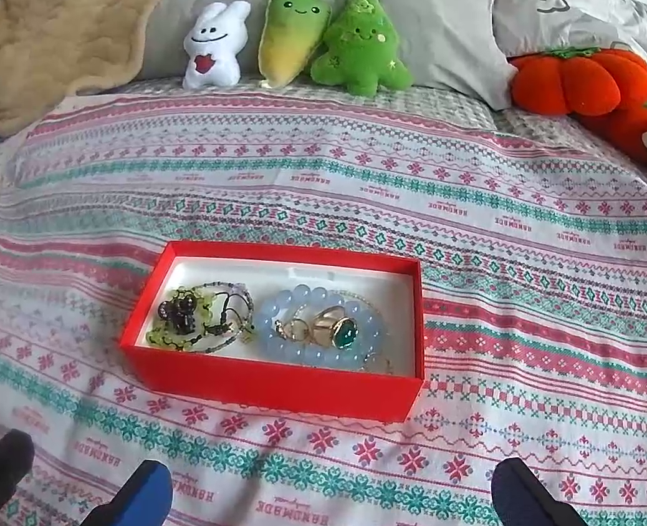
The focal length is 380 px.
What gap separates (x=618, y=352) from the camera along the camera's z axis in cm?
25.6

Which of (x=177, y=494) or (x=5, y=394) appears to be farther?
(x=5, y=394)

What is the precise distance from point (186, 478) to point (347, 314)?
14.5cm

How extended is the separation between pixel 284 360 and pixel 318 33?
1.959ft

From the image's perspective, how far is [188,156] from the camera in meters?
0.443

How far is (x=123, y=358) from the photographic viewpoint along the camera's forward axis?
25.0cm

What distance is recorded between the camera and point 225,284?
0.258 m

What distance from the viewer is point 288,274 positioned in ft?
0.867

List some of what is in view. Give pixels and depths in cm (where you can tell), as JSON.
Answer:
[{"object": "patterned bedspread", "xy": [548, 301], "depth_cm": 29.9}, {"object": "green bead bracelet", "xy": [182, 313]}, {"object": "pale blue bead bracelet", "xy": [324, 328]}, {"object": "red box", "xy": [272, 387], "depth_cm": 21.1}]

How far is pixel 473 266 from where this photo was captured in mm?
322

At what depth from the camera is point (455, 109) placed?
1.993ft

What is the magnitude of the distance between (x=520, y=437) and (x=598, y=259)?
23.2 centimetres

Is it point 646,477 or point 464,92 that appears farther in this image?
point 464,92

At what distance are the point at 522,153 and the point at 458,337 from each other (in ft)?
0.965

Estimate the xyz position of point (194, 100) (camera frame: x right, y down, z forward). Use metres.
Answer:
(-0.180, -0.241, 0.497)

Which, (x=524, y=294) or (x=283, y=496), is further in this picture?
(x=524, y=294)

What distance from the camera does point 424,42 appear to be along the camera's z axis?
2.011 ft

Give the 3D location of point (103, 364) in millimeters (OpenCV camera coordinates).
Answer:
(-165, 66, 245)
